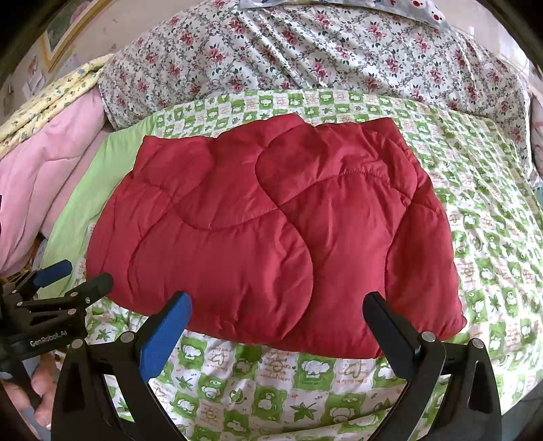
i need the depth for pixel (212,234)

~188 millimeters

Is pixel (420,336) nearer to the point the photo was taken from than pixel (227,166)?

yes

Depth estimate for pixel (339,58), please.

~382 millimeters

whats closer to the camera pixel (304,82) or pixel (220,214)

pixel (220,214)

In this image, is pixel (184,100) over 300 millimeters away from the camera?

yes

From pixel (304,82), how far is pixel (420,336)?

~612 millimeters

